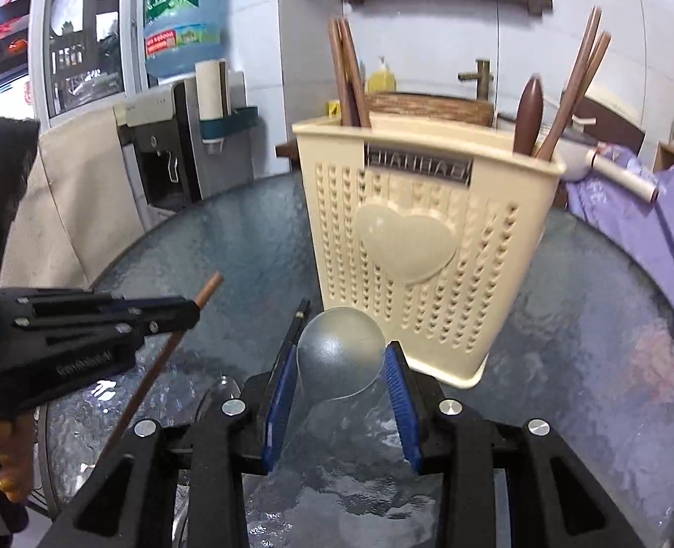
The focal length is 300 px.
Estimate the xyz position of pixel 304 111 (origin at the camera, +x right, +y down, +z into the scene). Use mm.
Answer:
(-108, -537, 899)

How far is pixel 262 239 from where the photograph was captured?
1.210 feet

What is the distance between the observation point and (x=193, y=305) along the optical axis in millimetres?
166

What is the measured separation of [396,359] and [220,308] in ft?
0.68

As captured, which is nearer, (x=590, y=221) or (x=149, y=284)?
(x=149, y=284)

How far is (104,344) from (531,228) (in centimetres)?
17.6

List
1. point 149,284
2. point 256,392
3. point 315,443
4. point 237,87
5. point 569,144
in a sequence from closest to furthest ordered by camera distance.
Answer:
point 256,392, point 315,443, point 149,284, point 569,144, point 237,87

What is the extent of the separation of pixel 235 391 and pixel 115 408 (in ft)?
0.35

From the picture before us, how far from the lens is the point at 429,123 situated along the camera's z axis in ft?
0.57

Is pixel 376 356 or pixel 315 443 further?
pixel 315 443

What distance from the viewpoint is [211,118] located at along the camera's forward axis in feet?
2.27

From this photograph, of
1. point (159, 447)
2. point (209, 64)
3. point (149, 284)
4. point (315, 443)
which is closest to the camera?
point (159, 447)

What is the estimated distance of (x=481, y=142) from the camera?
160 mm

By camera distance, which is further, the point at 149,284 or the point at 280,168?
the point at 280,168

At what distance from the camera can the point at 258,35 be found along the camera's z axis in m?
0.69

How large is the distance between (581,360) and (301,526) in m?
0.25

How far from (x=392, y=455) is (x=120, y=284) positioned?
349 millimetres

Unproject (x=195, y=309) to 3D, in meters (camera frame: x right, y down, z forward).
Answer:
(-0.085, 0.021, 0.168)

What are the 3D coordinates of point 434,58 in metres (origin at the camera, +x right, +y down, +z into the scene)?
(0.348, -0.771, 0.841)

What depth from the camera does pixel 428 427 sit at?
7.3 centimetres

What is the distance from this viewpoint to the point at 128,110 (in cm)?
71.4

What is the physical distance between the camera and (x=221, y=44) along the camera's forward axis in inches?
28.23

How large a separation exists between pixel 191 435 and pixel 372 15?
128.7cm
